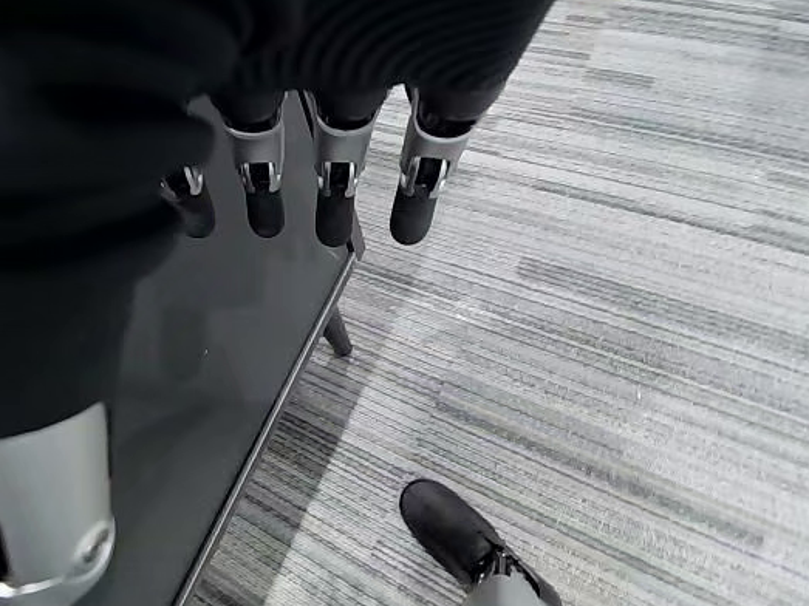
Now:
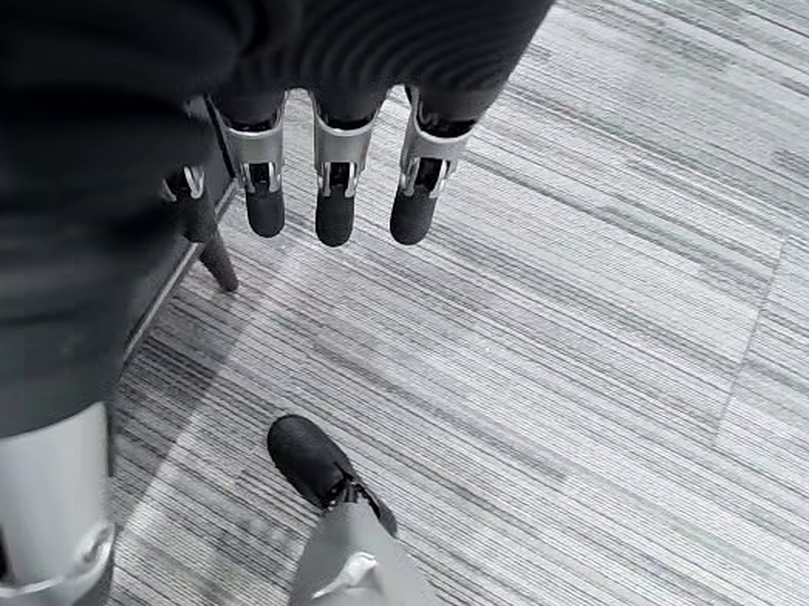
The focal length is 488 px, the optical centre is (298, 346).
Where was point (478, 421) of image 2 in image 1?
[641, 477]
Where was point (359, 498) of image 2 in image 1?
[512, 571]
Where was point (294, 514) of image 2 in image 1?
[439, 589]
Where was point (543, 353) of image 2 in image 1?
[708, 394]
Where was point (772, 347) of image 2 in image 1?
out of view
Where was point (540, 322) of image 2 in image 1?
[699, 360]
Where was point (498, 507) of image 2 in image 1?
[684, 580]
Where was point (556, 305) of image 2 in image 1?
[714, 339]
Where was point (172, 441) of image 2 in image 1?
[303, 510]
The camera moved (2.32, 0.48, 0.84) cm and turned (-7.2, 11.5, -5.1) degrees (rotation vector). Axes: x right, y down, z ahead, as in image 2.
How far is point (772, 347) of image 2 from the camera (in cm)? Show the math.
In image 1: out of view, so can't triangulate
Estimated depth ~ 58.4 cm
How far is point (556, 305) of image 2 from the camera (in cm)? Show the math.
In image 1: (714, 339)
Lens distortion: small
With the camera's turn undone = (714, 339) rotated by (7.2, -11.5, 5.1) degrees = (571, 311)
Disparity in x = 571 - 556 = 15 px
Pixels from centre = 571 - 298 = 273 px
Depth = (focal length * move right - pixels from centre * move ahead) / disparity = (488 * 2.32 - 273 * 0.84) / 15 = (1132.16 - 229.32) / 15 = 902.84 / 15 = 60.2 cm
